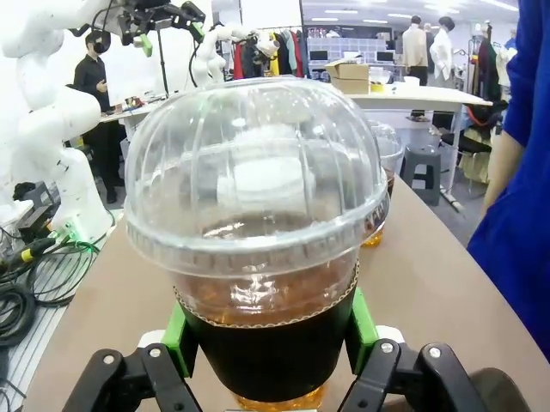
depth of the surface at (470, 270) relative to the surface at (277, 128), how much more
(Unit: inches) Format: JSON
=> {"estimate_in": 11.5}
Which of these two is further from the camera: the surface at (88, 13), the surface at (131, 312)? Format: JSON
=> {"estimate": "surface at (88, 13)"}
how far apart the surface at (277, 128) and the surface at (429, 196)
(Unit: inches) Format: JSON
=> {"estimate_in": 96.4}
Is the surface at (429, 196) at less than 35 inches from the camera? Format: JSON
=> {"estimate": false}
